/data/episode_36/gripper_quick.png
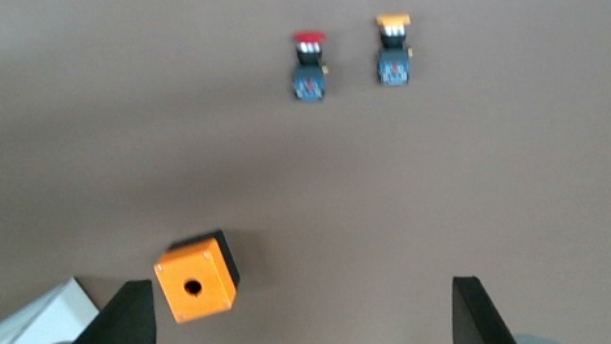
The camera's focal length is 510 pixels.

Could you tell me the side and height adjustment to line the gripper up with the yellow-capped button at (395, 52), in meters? right 0.083; up 0.068
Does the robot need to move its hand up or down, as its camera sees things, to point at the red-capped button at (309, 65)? up
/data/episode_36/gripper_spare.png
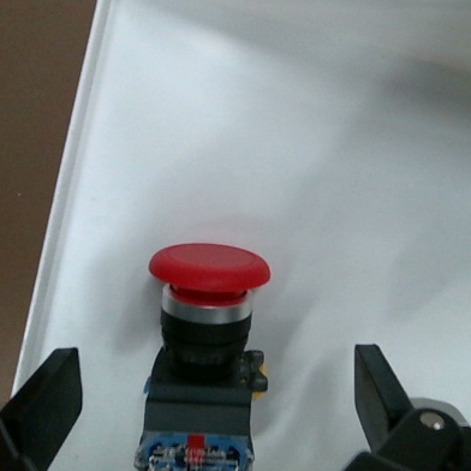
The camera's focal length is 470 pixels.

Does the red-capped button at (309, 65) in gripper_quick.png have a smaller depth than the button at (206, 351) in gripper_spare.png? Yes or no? no
